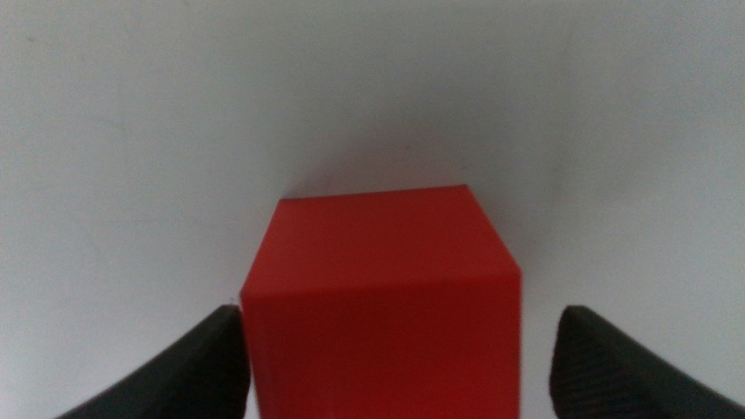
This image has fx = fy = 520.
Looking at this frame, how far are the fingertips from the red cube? 3.5 cm.
